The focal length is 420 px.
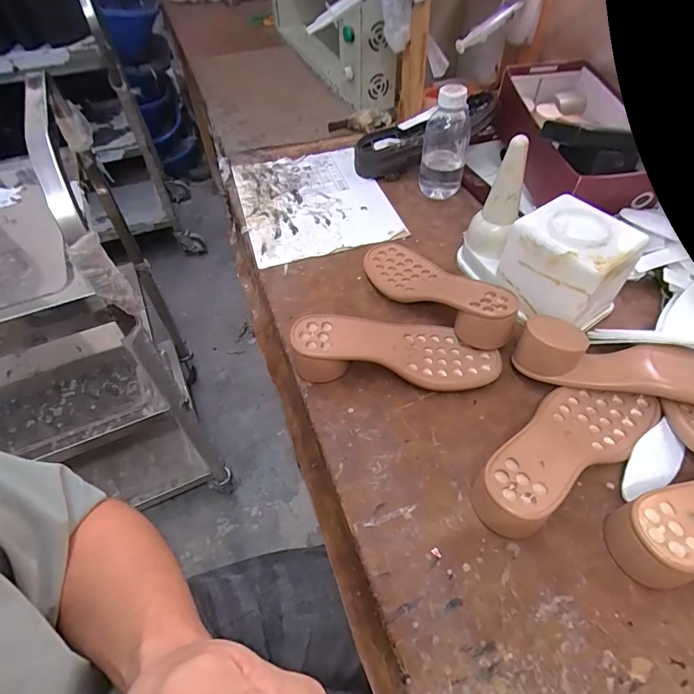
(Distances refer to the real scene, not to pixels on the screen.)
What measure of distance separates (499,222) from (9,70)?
144.4 centimetres

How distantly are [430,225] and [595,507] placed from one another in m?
0.443

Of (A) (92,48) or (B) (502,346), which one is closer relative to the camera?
(B) (502,346)

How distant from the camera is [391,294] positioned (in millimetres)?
554

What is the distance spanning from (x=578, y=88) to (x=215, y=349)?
1166mm

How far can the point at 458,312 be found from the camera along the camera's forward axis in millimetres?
480

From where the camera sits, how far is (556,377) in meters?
0.448

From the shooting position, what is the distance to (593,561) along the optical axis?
357 mm

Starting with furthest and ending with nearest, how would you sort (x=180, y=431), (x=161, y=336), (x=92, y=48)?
(x=92, y=48)
(x=161, y=336)
(x=180, y=431)

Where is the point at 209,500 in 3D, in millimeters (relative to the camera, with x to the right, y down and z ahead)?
(-353, 394, 1086)

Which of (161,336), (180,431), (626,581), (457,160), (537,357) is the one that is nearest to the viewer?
(626,581)

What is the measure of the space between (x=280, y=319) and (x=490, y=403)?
0.272m

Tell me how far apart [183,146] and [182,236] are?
26.02 inches

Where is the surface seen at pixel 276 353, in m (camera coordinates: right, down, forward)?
(-0.099, 0.009, 0.593)

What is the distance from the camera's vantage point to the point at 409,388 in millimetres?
472

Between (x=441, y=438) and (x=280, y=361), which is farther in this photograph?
(x=280, y=361)

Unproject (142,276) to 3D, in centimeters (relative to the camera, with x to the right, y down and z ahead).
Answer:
(-49.4, -17.1, 102.4)

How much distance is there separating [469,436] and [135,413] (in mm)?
574

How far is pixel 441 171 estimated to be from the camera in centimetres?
67.8

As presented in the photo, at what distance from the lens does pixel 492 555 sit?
1.190 feet

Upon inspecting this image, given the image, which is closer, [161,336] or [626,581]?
[626,581]

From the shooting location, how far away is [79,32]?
1284 millimetres

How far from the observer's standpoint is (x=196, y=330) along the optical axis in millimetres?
1459
